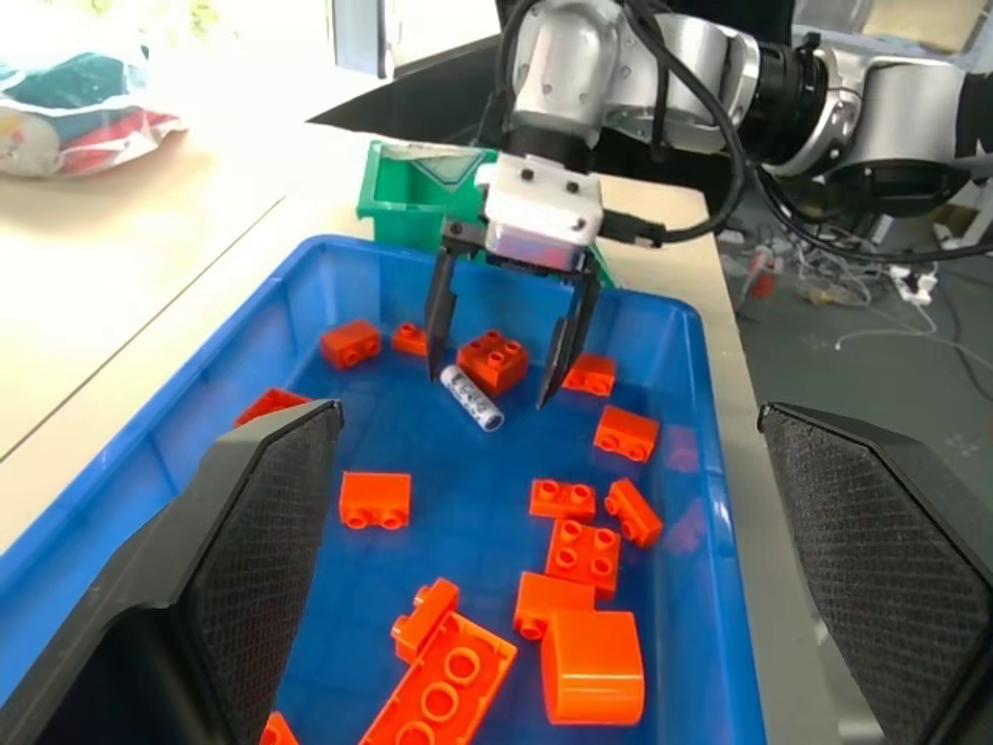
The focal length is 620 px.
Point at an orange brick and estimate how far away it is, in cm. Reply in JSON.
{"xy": [626, 503], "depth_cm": 27.9}
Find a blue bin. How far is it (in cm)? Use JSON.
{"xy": [474, 536], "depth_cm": 27.3}
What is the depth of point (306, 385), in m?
0.337
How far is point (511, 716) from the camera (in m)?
0.215
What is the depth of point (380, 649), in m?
0.229
